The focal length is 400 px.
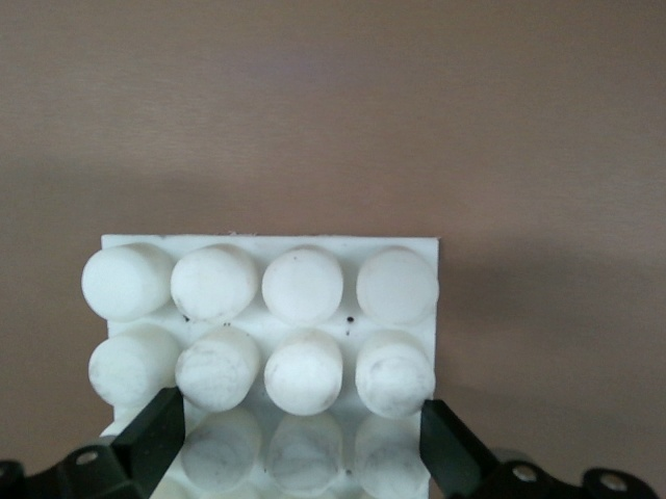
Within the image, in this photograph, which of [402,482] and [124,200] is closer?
[402,482]

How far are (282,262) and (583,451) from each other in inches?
5.50

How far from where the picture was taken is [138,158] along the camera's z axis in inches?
6.00

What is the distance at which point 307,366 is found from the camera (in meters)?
0.134

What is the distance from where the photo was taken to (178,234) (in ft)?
0.491

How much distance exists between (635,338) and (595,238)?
0.042 meters

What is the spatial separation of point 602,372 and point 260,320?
0.433 ft

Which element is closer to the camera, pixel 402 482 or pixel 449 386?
pixel 402 482

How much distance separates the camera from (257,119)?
5.85 inches

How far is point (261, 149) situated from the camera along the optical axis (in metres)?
0.150

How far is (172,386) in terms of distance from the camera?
14.6cm

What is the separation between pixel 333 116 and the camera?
0.147m

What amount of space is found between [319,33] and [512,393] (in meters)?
0.154

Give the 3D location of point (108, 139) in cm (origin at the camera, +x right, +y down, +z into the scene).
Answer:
(-8.6, -4.2, 15.2)

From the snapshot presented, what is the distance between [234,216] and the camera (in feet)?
0.502

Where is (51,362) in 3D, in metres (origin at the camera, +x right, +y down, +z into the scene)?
(-0.117, 0.046, 0.164)

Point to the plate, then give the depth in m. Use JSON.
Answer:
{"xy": [272, 334], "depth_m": 0.148}

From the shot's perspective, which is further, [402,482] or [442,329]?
[442,329]
